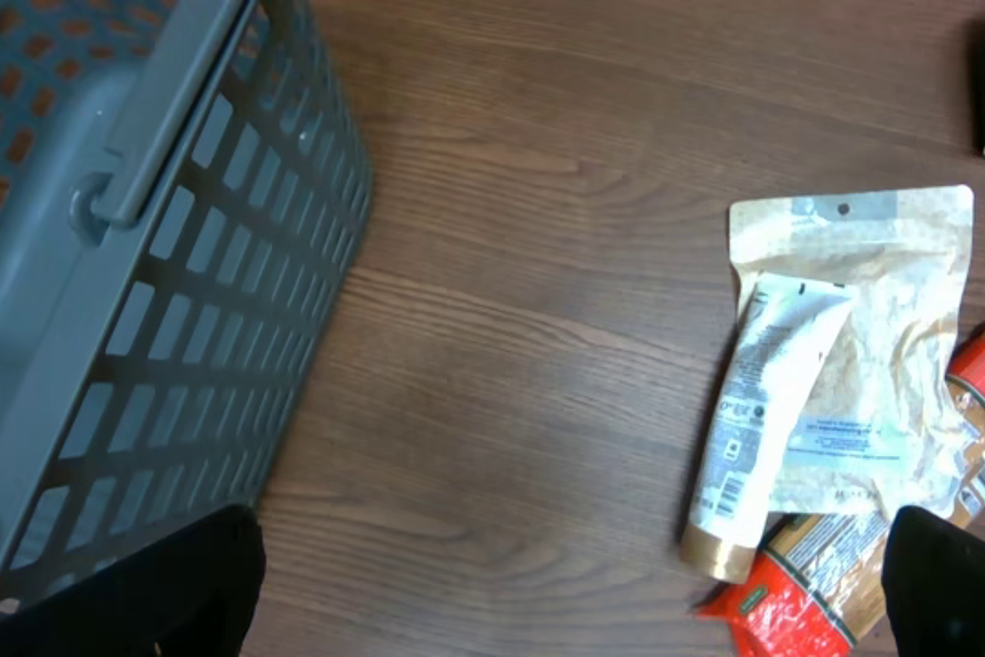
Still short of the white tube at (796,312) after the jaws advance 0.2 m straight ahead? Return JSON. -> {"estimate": true}
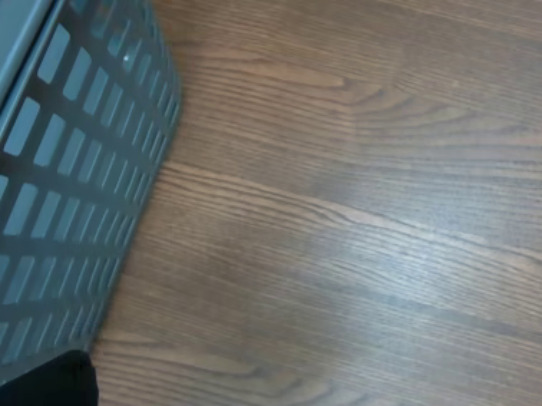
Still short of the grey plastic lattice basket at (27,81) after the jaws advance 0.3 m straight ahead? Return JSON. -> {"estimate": false}
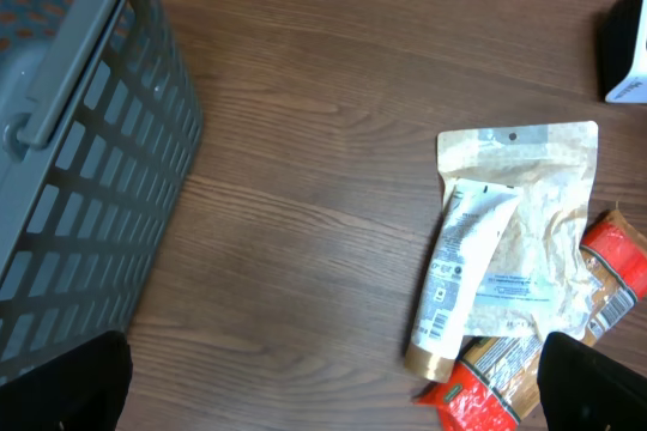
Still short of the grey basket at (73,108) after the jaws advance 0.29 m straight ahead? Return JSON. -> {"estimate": false}
